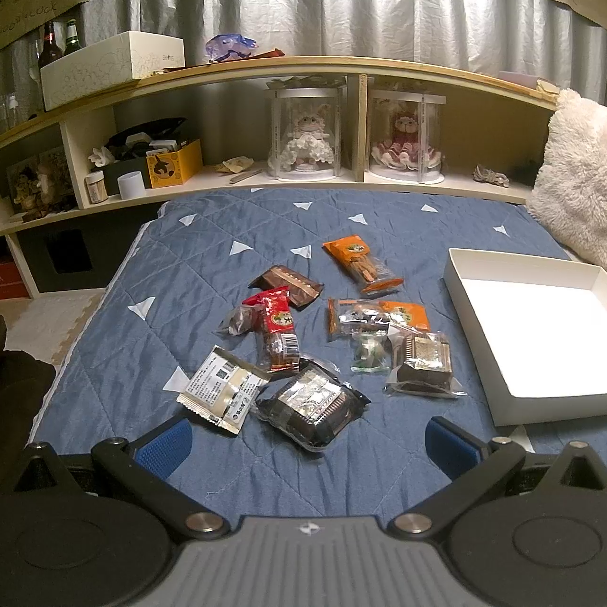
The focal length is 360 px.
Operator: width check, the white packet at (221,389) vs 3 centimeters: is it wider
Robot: Yes.
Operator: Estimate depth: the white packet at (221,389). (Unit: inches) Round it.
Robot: 13
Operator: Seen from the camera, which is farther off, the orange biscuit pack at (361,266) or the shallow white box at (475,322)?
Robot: orange biscuit pack
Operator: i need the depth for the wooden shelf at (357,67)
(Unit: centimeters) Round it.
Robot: 56
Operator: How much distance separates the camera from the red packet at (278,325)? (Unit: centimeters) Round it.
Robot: 40
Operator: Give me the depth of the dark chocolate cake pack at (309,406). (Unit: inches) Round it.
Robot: 12
